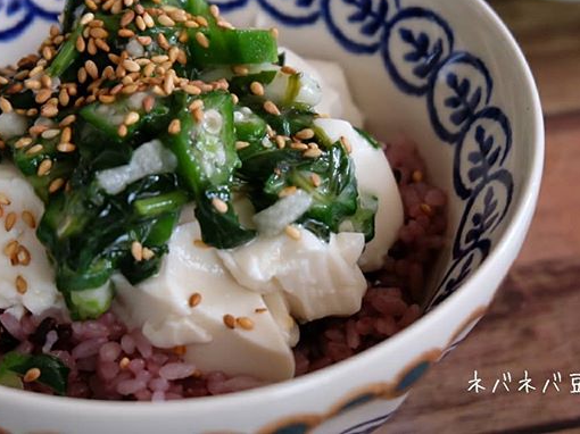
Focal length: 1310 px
Operator: the camera and the chopped green vegetable at column 205, row 142 more than 20cm apart? Return a boolean.
Robot: true
Operator: between point column 26, row 17 and point column 282, row 274 which is further from camera
Robot: point column 26, row 17
Operator: What's the depth of the leafy green topping at column 27, row 364 in this frame?
Robot: 27.1cm
Operator: What distance is there between the tofu at column 208, row 314 and the leafy green topping at column 27, row 364?
Robot: 3.9cm
